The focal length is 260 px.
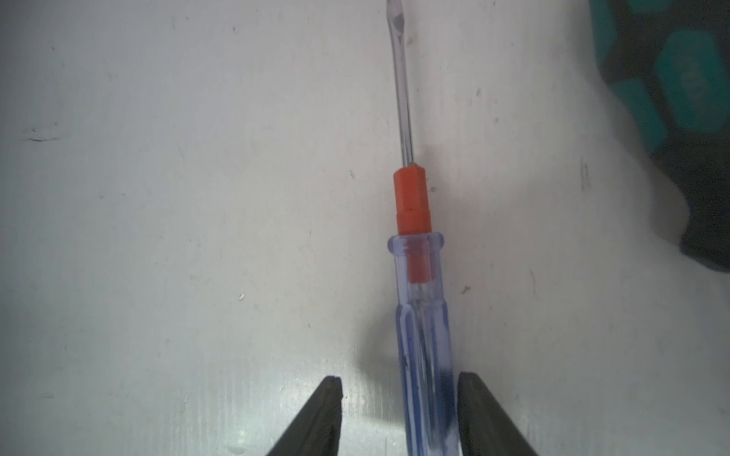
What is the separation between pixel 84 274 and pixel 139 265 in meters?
0.038

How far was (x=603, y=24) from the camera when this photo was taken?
79mm

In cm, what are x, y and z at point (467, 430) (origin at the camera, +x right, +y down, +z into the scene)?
(2.7, 5.6, 7.9)

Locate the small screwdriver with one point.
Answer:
(420, 316)

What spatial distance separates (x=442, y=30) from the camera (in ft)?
0.333

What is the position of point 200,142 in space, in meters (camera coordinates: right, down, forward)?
(-0.089, -0.043, 0.125)

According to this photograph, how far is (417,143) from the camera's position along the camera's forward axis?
10.4 cm

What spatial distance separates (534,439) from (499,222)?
0.077 m

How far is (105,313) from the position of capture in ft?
0.446

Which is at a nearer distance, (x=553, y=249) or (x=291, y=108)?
(x=553, y=249)

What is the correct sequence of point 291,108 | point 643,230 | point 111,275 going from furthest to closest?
point 111,275 > point 291,108 > point 643,230

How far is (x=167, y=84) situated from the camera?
12.9 centimetres

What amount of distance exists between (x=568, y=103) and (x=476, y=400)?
0.100 m

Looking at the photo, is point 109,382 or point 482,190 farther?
point 109,382

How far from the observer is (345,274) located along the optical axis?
0.110 meters

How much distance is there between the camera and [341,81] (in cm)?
11.0

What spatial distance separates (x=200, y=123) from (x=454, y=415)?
0.158 m

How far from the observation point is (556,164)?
0.306 feet
